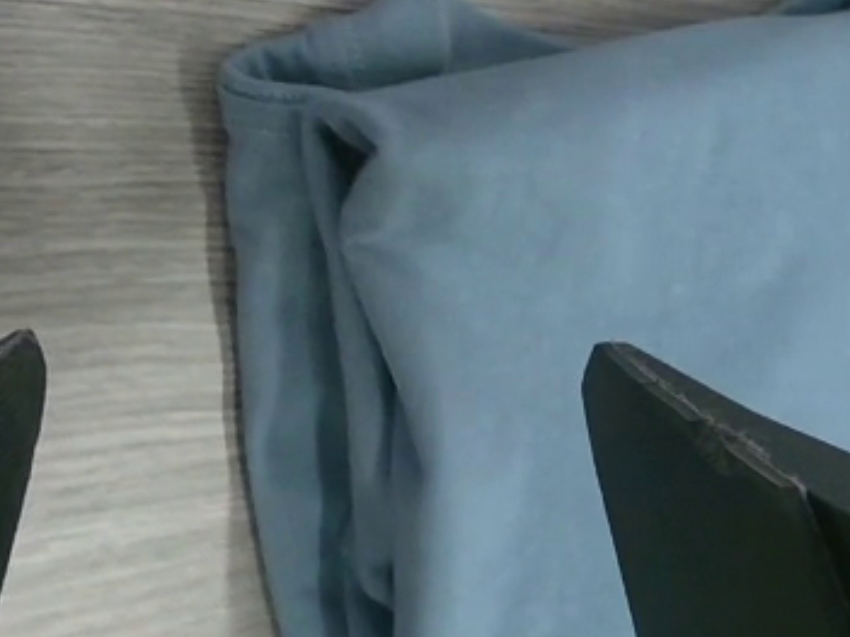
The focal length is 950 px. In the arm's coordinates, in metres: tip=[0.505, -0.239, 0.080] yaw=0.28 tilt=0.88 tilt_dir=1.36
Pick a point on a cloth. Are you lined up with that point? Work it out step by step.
Cloth: at (473, 199)
Spot straight below the gripper: (182, 295)
Offset right in the image ≈ 0.044 m
Offset up in the image ≈ 0.022 m
Image right, in the arm's axes = (cos(yaw), sin(yaw)) = (cos(0.28), sin(0.28)) = (0.961, 0.276)
Image up, in the arm's axes = (-sin(yaw), cos(yaw)) = (-0.276, 0.961)
Move = offset right · image right + offset up · image up = 0.044 · (0.961, 0.276) + 0.022 · (-0.276, 0.961) = (0.036, 0.033) m
Target = tip + move = (0.505, -0.239) + (0.036, 0.033) = (0.541, -0.206) m
Distance to move = √(0.036² + 0.033²) = 0.049 m
Lined up (within 0.02 m)? 0.049 ≥ 0.02, so no
